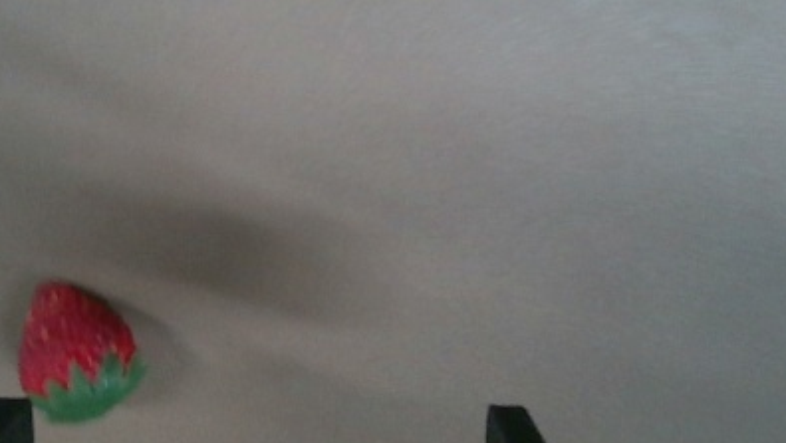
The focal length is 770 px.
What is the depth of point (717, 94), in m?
0.206
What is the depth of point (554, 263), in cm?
21.7
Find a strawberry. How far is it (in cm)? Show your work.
Pixel: (80, 366)
Opposite edges: (29, 312), (118, 401)
Apparent size = sqrt((118 - 29)**2 + (401 - 312)**2) = 126 px
Real size ~ 3.4 cm
Distance from the camera = focal length * real size / apparent size = 770 * 3.4 / 126 = 20.8 cm
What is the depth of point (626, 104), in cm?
20.6
